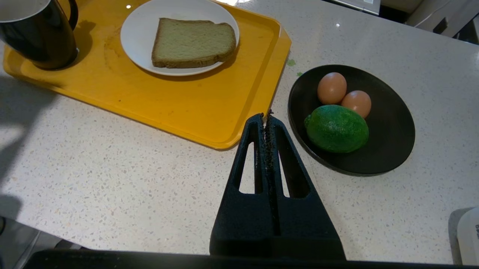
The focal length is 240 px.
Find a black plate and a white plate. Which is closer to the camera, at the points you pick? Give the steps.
Black plate: at (386, 150), depth ~ 36.1 cm
White plate: at (147, 26), depth ~ 42.7 cm
Depths: 36.1 < 42.7
Closer to the camera: black plate
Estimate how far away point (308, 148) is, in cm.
34.9
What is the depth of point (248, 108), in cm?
36.1
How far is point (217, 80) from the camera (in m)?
0.401
